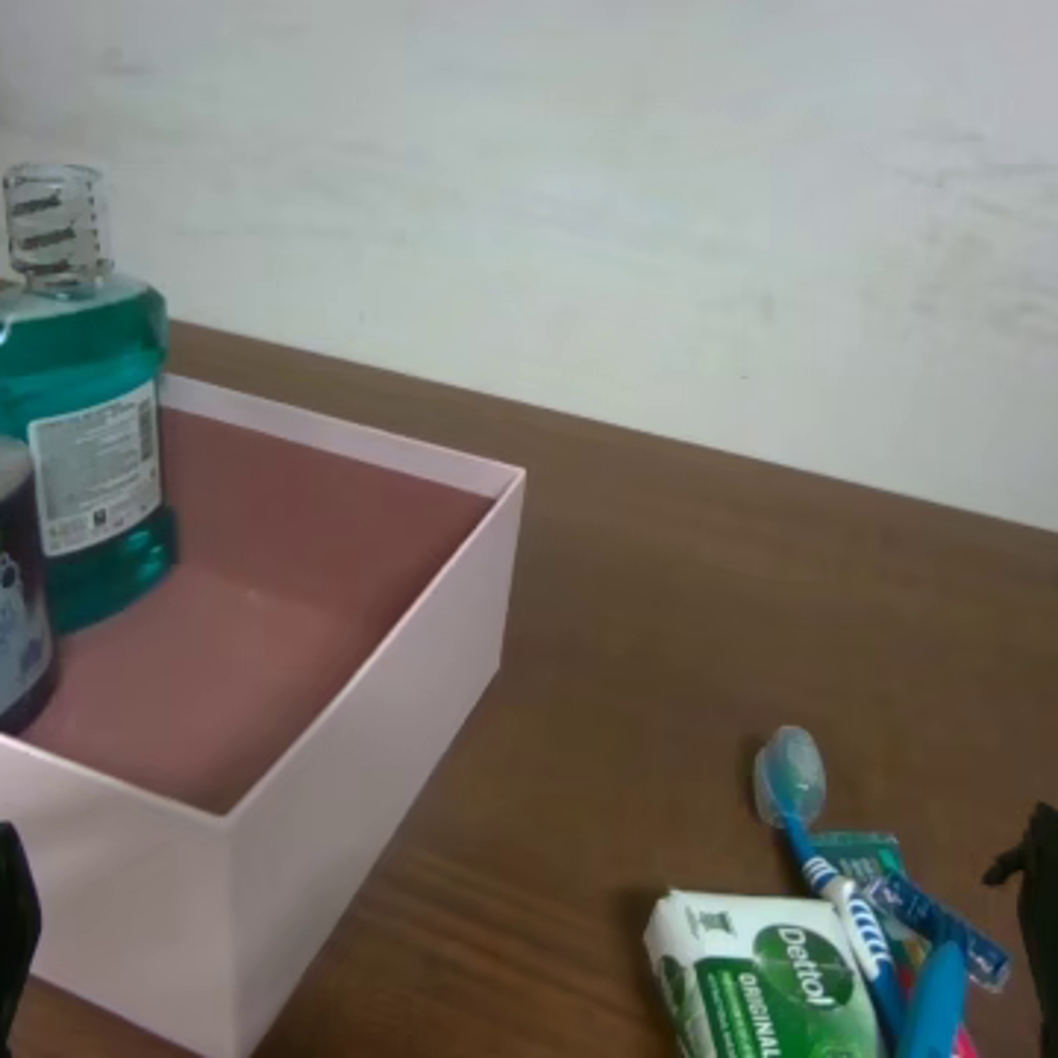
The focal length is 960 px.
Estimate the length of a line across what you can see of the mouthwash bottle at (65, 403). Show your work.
Physical size ≈ 17.4 cm
Edge pixels: (55, 167), (75, 628)
Size in pixels = √((75 - 55)² + (628 - 167)²) = 461 px
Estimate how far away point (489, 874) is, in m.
0.30
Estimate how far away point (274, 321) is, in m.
0.69
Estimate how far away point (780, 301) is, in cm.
56.6
